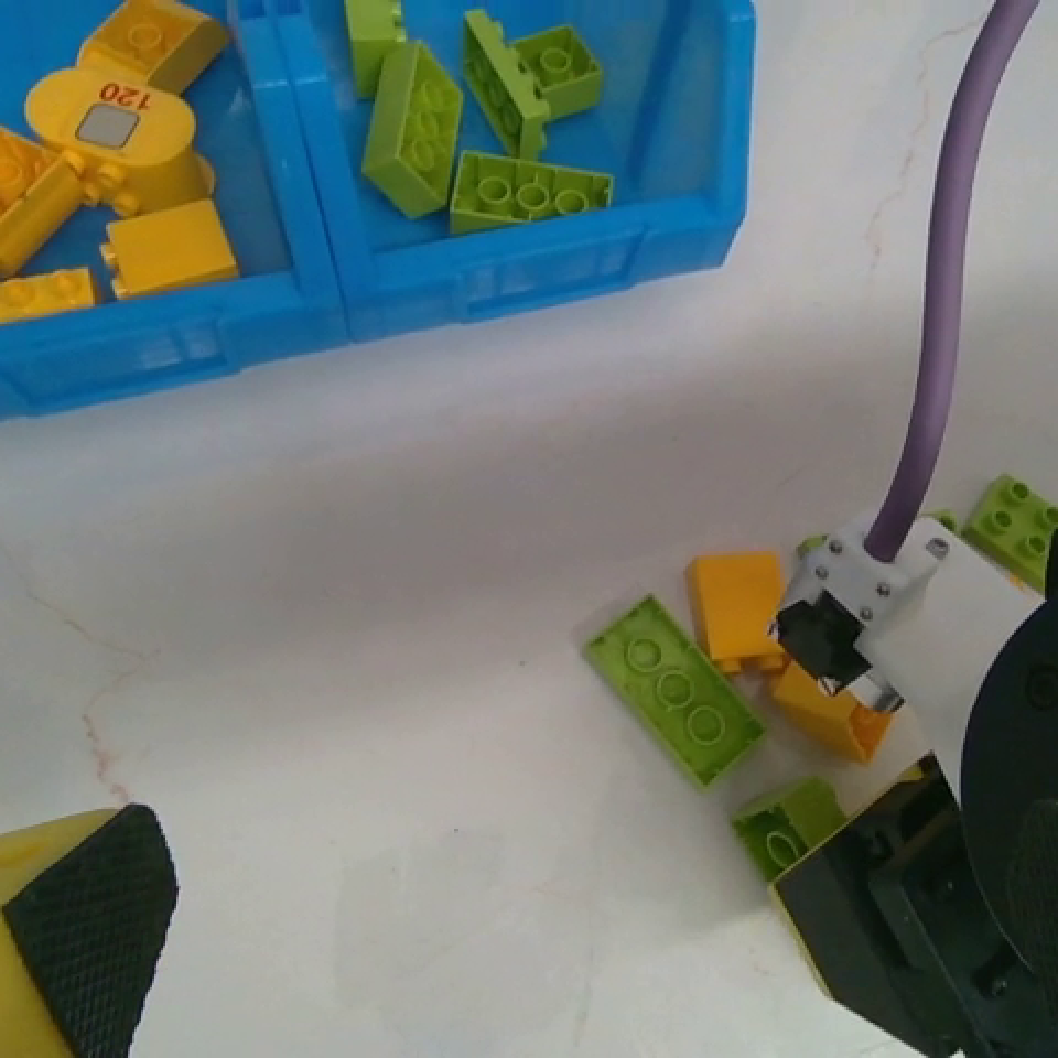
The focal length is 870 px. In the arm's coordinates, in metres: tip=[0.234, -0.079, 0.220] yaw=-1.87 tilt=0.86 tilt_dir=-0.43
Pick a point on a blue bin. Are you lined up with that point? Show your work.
Blue bin: at (201, 355)
Going straight down, the gripper lands at: (502, 880)
Gap right in the image: about -0.108 m
Gap up in the image: about 0.169 m
Image right, in the arm's axes = (cos(yaw), sin(yaw)) = (cos(-1.87), sin(-1.87)) = (-0.295, -0.956)
Image up, in the arm's axes = (-sin(yaw), cos(yaw)) = (0.956, -0.295)
Move = gap right * image right + gap up * image up = -0.108 * (-0.295, -0.956) + 0.169 * (0.956, -0.295) = (0.193, 0.053) m
Target = tip + move = (0.234, -0.079) + (0.193, 0.053) = (0.427, -0.026) m
Distance to move = sqrt(0.193^2 + 0.053^2) = 0.200 m
Lined up (within 0.02 m)? 0.200 >= 0.02, so no
